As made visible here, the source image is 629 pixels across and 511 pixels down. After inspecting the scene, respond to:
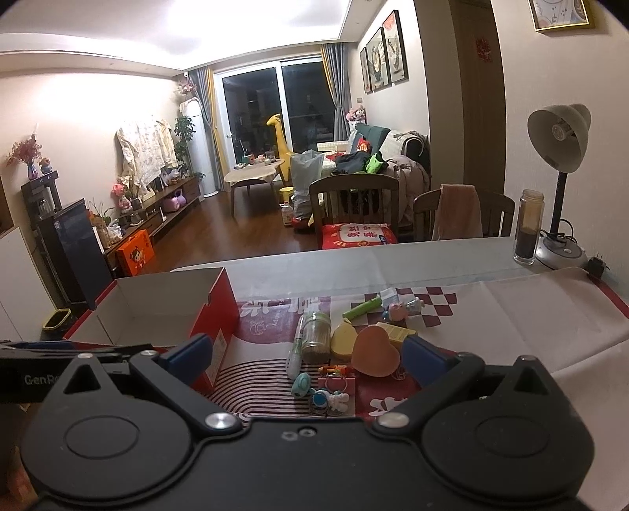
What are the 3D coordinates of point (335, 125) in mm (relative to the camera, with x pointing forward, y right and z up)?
(4398, 439, 2347)

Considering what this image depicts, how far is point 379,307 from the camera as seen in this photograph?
0.526m

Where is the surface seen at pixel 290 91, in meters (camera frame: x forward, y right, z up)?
(4.204, -0.296, 2.908)

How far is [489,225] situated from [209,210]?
3606 millimetres

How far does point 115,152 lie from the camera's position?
2.606m

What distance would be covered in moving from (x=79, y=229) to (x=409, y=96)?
2932mm

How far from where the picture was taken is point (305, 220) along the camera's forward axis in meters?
2.694

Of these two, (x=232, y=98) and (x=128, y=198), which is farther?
(x=232, y=98)

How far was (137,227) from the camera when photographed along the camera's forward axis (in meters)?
2.688

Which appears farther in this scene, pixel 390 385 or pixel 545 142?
pixel 545 142

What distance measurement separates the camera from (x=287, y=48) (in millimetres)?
3742

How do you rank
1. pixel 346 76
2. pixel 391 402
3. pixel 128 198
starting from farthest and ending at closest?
pixel 346 76 > pixel 128 198 > pixel 391 402

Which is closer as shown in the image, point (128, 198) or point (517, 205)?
point (517, 205)

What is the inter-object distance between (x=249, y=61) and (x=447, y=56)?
357.6cm

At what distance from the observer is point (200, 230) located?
322.6 cm

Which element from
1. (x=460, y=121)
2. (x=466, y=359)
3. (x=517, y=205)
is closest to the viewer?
(x=466, y=359)

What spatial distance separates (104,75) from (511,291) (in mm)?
3940

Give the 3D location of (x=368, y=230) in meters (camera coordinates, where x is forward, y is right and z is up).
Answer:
(1.293, 0.270, 0.172)

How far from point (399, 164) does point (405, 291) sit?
1.612 metres

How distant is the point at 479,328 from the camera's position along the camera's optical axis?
43.2 cm

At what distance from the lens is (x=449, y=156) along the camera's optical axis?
75.81 inches

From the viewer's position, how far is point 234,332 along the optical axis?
519 mm

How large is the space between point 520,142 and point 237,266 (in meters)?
1.149
